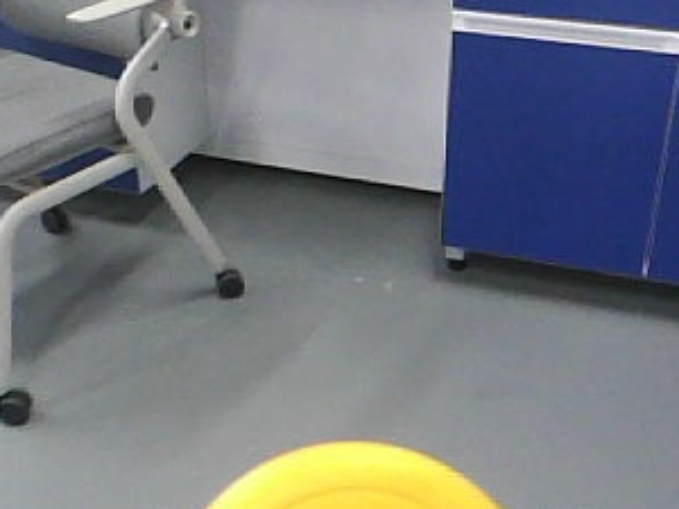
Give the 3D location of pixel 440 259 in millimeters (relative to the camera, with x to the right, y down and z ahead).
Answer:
(205, 9, 2276)

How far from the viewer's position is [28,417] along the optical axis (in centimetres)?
181.8

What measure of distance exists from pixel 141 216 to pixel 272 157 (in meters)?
0.348

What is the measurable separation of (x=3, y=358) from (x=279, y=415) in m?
0.448

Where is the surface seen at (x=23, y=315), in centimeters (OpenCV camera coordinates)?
(-59.1, 11.6, 210.6)

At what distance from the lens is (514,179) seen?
2055mm

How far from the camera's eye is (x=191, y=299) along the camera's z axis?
2.147 metres

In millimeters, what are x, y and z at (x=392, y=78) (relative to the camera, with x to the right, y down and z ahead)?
(113, -375, 2404)

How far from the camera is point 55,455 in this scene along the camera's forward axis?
1.731m

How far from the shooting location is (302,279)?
7.256 ft

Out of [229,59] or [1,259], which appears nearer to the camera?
[1,259]

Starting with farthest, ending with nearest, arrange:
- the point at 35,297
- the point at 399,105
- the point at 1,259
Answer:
the point at 399,105 → the point at 35,297 → the point at 1,259

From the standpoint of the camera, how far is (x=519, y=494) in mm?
1641

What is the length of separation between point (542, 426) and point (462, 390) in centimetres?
15.5

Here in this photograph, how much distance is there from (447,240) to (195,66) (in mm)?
751

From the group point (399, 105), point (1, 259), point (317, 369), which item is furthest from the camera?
point (399, 105)

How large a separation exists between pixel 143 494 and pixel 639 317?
0.977 m

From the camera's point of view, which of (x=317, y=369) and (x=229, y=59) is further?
(x=229, y=59)

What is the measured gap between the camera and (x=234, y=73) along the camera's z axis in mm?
2546

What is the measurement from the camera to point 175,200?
78.57 inches

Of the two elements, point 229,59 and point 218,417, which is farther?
point 229,59

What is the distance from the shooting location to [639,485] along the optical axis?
1.658m

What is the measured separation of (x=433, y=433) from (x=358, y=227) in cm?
73.4
